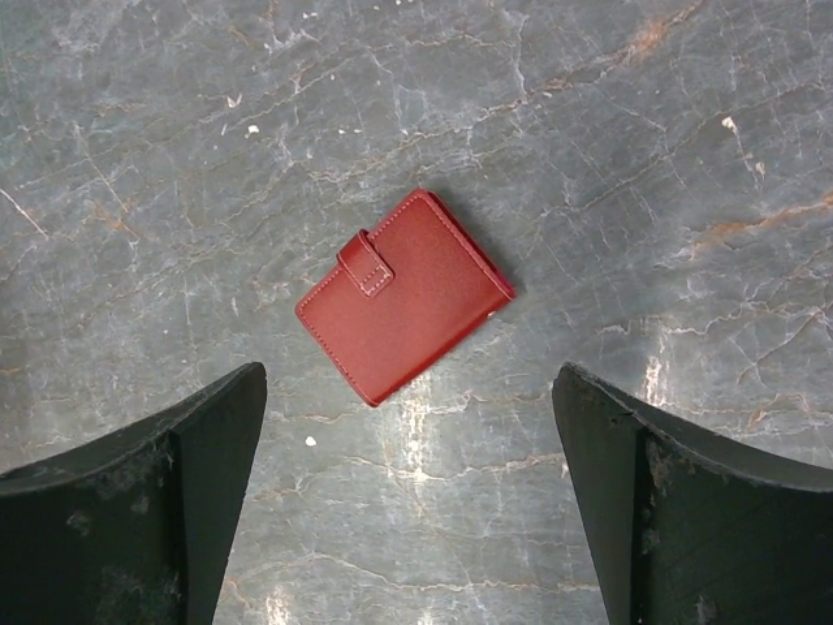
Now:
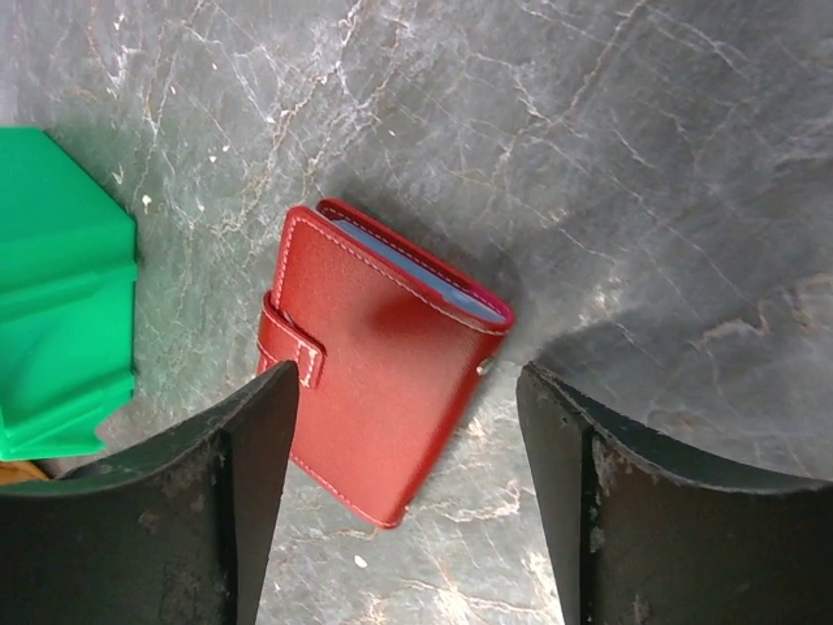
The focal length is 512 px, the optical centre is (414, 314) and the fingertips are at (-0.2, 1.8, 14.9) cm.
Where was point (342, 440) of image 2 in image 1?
[367, 339]
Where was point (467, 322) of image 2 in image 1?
[496, 286]
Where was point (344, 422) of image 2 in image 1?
[380, 325]
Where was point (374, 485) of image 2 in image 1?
[373, 375]
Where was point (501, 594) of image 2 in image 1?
[426, 467]
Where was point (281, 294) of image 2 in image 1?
[379, 234]
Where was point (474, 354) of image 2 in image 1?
[487, 308]
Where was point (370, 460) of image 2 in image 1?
[379, 358]
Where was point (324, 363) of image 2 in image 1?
[390, 284]
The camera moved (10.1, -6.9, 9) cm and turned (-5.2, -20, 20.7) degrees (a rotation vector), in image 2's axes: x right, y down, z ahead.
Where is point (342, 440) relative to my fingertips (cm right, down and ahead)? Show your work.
Match in image 1: (367, 339)
Lens distortion: small
Corrected for the turn = (367, 339) rotated by (5.2, 20, -20.7) degrees = (549, 276)
Shift in x = 549 - 342 = 207 px
Pixels from centre = 549 - 414 = 135 px
Depth = (focal length · move right - pixels from centre · move ahead) / shift = (512 · 10.1 - 135 · 9) / 207 = (5171.2 - 1215) / 207 = 3956.2 / 207 = 19.1 cm
Right of the camera = (x - centre x) · depth / focal length = (342 - 414) · 19.1 / 512 = -2.7 cm
Down from the camera = (y - centre y) · depth / focal length = (440 - 314) · 19.1 / 512 = 4.7 cm
From the fingertips = (right, down, depth) - fingertips = (-2.7, 4.7, 19.1) - (-0.2, 1.8, 14.9) = (-2.5, 2.9, 4.2) cm
Between the fingers? no
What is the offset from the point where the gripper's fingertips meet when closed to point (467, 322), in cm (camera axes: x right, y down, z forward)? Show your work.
Match in image 1: (496, 286)
Lens distortion: small
Corrected for the turn = (496, 286) rotated by (5.2, 20, -20.7) degrees = (670, 167)
Shift in x = 670 - 467 = 203 px
Pixels from centre = 670 - 414 = 256 px
Depth = (focal length · move right - pixels from centre · move ahead) / shift = (512 · 10.1 - 256 · 9) / 203 = (5171.2 - 2304) / 203 = 2867.2 / 203 = 14.1 cm
Right of the camera = (x - centre x) · depth / focal length = (467 - 414) · 14.1 / 512 = 1.5 cm
Down from the camera = (y - centre y) · depth / focal length = (322 - 314) · 14.1 / 512 = 0.2 cm
From the fingertips = (right, down, depth) - fingertips = (1.5, 0.2, 14.1) - (-0.2, 1.8, 14.9) = (1.7, -1.6, -0.8) cm
Between the fingers? maybe
